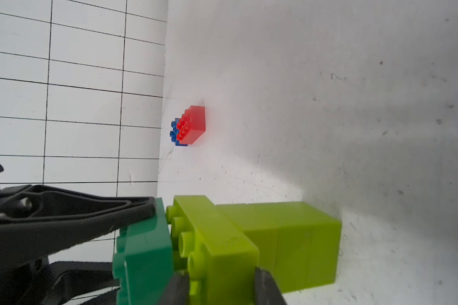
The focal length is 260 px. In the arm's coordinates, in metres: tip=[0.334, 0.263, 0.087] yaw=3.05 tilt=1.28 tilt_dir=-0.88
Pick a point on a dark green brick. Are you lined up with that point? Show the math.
Dark green brick: at (143, 260)
Going straight down, the gripper lands at: (221, 286)
Gap right in the picture ≈ -0.020 m
Gap up in the picture ≈ 0.006 m
Picture right, in the arm's axes = (cos(yaw), sin(yaw)) = (cos(3.05), sin(3.05)) = (-0.996, 0.091)
Picture up, in the arm's axes = (-sin(yaw), cos(yaw)) = (-0.091, -0.996)
Move = gap right * picture right + gap up * picture up = -0.020 * (-0.996, 0.091) + 0.006 * (-0.091, -0.996) = (0.019, -0.008) m
New position = tip + move = (0.334, 0.263) + (0.019, -0.008) = (0.353, 0.255) m
Length of the move = sqrt(0.019^2 + (-0.008)^2) = 0.021 m
Lined up (within 0.02 m)? 0.021 >= 0.02, so no
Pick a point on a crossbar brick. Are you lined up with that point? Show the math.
Crossbar brick: at (222, 267)
Going straight down, the gripper lands at: (221, 286)
Gap right in the picture ≈ 0.007 m
Gap up in the picture ≈ 0.007 m
Picture right, in the arm's axes = (cos(yaw), sin(yaw)) = (cos(3.05), sin(3.05)) = (-0.996, 0.091)
Picture up, in the arm's axes = (-sin(yaw), cos(yaw)) = (-0.091, -0.996)
Move = gap right * picture right + gap up * picture up = 0.007 * (-0.996, 0.091) + 0.007 * (-0.091, -0.996) = (-0.008, -0.006) m
New position = tip + move = (0.334, 0.263) + (-0.008, -0.006) = (0.326, 0.257) m
Length of the move = sqrt((-0.008)^2 + (-0.006)^2) = 0.010 m
Lined up (within 0.02 m)? 0.010 < 0.02, so yes
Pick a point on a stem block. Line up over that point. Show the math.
Stem block: at (296, 244)
Going straight down, the gripper lands at: (221, 286)
Gap right in the picture ≈ -0.011 m (as if seen from straight overhead; perspective puts the point's pixel right of the landing spot)
Gap up in the picture ≈ 0.011 m
Picture right, in the arm's axes = (cos(yaw), sin(yaw)) = (cos(3.05), sin(3.05)) = (-0.996, 0.091)
Picture up, in the arm's axes = (-sin(yaw), cos(yaw)) = (-0.091, -0.996)
Move = gap right * picture right + gap up * picture up = -0.011 * (-0.996, 0.091) + 0.011 * (-0.091, -0.996) = (0.010, -0.012) m
New position = tip + move = (0.334, 0.263) + (0.010, -0.012) = (0.344, 0.251) m
Length of the move = sqrt(0.010^2 + (-0.012)^2) = 0.016 m
Lined up to begin with (within 0.02 m)? 0.016 < 0.02, so yes
